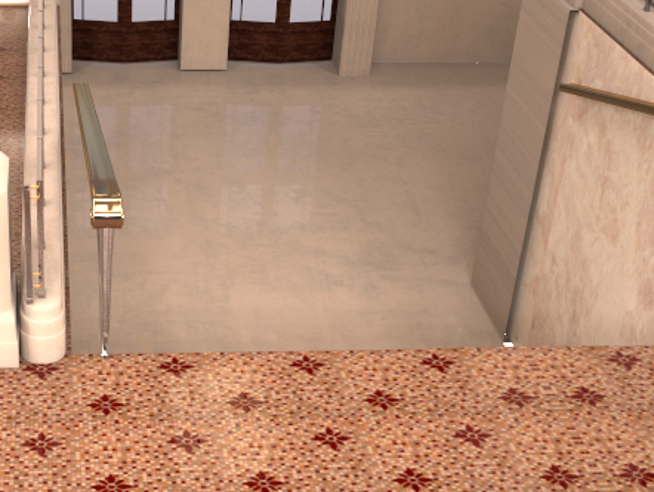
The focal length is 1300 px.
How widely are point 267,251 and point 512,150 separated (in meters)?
2.70

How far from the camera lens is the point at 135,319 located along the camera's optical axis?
11.6 meters

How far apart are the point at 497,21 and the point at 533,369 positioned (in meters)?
13.3

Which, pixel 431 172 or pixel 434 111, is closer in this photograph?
pixel 431 172

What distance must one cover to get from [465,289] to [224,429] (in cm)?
779

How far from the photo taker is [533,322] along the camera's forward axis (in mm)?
11373

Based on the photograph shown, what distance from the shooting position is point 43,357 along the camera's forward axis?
538 centimetres

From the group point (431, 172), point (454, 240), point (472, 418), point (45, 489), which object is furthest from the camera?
point (431, 172)

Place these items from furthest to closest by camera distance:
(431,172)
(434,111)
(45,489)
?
(434,111)
(431,172)
(45,489)

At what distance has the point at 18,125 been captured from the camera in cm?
767

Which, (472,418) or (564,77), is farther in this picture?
(564,77)

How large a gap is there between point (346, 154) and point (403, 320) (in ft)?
12.4

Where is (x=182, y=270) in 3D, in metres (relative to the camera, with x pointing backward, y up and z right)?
(-12.54, -0.23, -1.39)

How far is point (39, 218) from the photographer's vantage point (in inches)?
205

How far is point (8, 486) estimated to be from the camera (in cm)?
464

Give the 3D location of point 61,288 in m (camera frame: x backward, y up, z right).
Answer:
(-5.58, -0.18, -1.15)

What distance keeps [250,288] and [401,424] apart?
7160 millimetres

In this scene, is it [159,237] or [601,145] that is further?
[159,237]

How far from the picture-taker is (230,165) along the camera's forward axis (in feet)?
48.7

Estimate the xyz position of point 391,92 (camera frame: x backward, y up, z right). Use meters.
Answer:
(-17.32, 1.95, 0.80)

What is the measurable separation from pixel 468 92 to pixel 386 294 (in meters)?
5.74

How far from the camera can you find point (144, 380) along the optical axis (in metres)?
5.36

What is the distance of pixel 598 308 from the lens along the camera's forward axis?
10.1 meters
